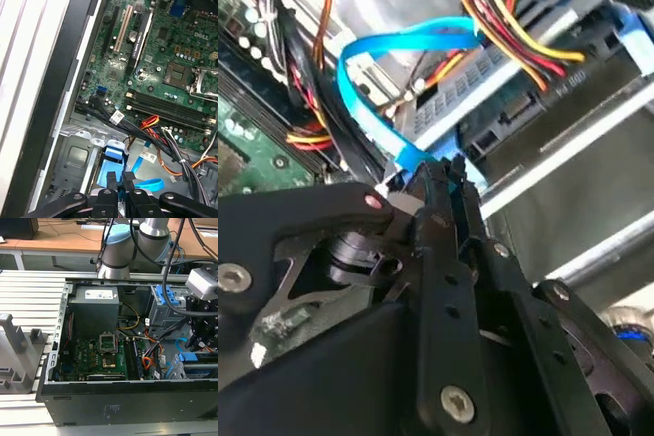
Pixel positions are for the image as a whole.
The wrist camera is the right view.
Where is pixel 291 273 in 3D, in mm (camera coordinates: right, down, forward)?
(-32, 12, 94)

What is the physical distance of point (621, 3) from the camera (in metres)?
0.147

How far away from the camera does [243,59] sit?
0.270 meters

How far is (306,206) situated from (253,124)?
243 millimetres

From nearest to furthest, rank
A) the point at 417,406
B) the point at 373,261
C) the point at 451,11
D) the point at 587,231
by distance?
the point at 417,406 < the point at 373,261 < the point at 587,231 < the point at 451,11

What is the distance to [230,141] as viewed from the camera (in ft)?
1.019

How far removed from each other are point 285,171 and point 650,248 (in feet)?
0.841

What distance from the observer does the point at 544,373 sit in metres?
0.079

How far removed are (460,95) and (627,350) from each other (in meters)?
0.119

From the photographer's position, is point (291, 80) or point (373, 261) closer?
point (373, 261)

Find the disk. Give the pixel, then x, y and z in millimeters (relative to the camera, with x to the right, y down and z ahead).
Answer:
[502,99], at (26, -47, 171)

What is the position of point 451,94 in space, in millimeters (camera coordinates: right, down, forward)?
(7, -56, 196)

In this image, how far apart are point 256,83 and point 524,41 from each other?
0.189m

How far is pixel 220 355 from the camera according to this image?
66 millimetres

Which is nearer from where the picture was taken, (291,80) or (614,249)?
(614,249)

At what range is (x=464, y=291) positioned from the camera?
0.090 m

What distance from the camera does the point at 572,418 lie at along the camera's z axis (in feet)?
0.232

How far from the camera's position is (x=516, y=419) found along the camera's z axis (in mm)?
74
